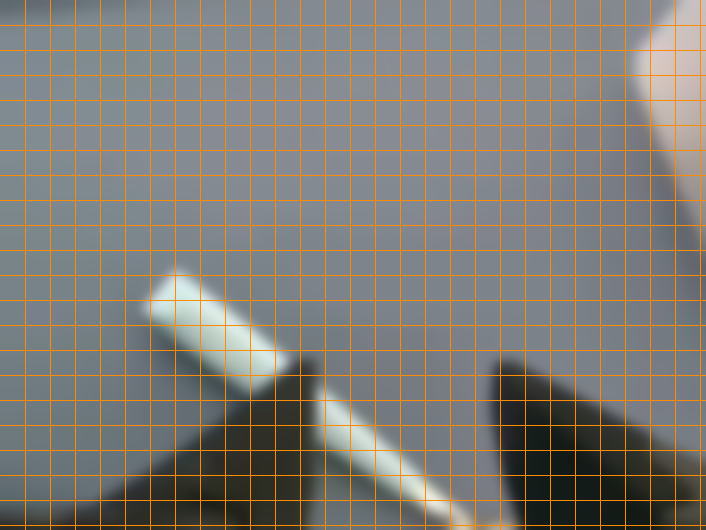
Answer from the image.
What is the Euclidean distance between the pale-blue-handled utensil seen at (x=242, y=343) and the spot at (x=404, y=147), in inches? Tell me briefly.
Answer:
Just about 3.3 in.
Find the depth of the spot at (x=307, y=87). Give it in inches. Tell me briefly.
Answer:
Approximately 7.8 in.
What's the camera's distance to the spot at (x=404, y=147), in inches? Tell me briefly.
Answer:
Approximately 7.8 in.
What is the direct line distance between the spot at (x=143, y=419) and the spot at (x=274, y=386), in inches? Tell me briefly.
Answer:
I'd say 3.3 in.
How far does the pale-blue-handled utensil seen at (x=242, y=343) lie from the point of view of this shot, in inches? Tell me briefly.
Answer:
The camera is 6.5 in from the pale-blue-handled utensil seen at (x=242, y=343).
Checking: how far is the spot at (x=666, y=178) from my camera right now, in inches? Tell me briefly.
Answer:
8.7 in, roughly.
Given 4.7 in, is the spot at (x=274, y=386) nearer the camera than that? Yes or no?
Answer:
yes
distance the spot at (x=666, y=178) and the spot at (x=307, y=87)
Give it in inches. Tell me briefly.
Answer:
I'd say 5.4 in.
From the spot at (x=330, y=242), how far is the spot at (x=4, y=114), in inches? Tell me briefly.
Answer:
Around 4.0 in.
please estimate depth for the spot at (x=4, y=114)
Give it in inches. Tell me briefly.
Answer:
It's about 6.8 in away.
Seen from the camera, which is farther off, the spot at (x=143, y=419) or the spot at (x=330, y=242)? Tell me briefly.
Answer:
Looks like the spot at (x=330, y=242).
